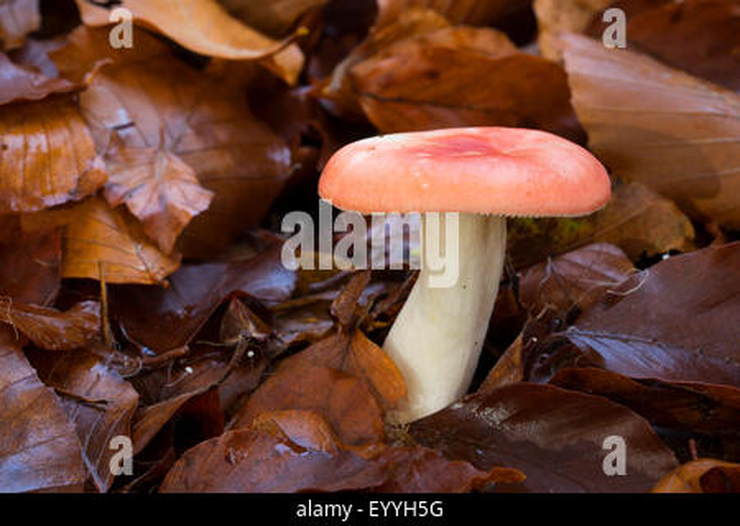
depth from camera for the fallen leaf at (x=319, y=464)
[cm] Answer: 20.6 cm
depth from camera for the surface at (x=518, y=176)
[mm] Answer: 199 mm
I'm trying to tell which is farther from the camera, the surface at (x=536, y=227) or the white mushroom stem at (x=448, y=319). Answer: The surface at (x=536, y=227)
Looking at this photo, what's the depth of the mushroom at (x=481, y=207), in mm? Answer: 197 mm
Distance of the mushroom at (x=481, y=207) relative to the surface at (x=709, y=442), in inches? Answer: 3.0 in
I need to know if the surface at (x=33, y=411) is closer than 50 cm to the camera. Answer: Yep
